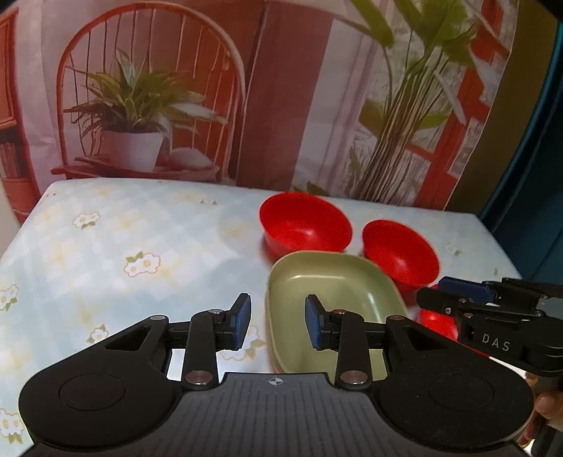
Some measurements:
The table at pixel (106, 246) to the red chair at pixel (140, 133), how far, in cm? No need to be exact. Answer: 25 cm
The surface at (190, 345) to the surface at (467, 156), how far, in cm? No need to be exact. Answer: 64 cm
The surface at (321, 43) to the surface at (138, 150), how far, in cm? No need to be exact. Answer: 39 cm
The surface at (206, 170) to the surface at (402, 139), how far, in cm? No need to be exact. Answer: 39 cm
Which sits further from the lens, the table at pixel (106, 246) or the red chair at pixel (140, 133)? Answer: the red chair
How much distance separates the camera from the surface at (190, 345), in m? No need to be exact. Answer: 0.08 m
